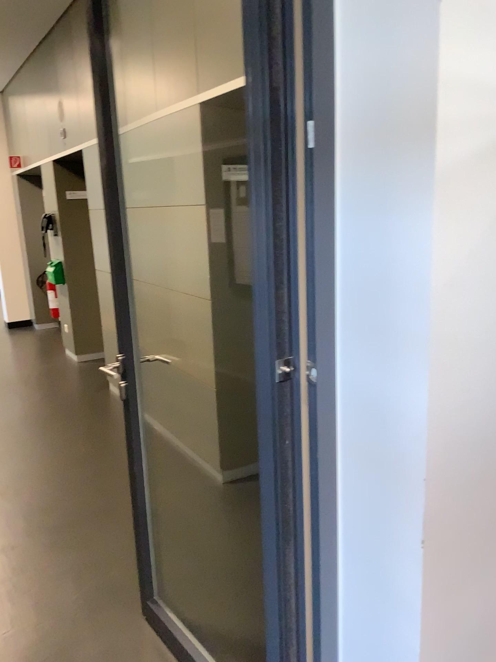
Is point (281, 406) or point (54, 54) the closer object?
point (281, 406)

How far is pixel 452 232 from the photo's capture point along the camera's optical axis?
977 mm

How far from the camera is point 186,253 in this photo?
324cm

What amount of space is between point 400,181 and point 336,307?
0.29m

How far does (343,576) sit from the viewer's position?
1295 millimetres

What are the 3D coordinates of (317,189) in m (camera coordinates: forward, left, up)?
(1.12, -0.14, 0.28)

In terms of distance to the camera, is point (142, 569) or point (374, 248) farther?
point (142, 569)

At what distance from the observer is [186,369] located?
3518 millimetres

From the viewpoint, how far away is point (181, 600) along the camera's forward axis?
7.40 ft

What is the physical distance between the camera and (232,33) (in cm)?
241

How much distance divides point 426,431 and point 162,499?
2.32m

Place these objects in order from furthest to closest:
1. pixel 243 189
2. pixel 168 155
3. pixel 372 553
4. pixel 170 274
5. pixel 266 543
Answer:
pixel 170 274 → pixel 168 155 → pixel 243 189 → pixel 266 543 → pixel 372 553

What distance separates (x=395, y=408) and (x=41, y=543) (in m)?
2.26

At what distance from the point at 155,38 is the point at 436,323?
8.34ft

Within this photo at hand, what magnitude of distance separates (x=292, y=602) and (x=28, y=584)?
1539mm

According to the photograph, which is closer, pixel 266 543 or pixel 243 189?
pixel 266 543

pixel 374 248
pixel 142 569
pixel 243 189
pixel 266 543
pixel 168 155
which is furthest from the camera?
pixel 168 155

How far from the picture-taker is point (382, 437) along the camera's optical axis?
111 cm

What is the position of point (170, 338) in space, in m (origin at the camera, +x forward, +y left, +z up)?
(3.59, 0.50, -0.10)

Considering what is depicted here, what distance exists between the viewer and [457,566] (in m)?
1.15

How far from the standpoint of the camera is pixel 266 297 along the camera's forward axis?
4.07 feet

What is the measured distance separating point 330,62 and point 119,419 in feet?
11.8

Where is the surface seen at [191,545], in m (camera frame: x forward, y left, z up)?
(2.62, 0.27, -1.06)
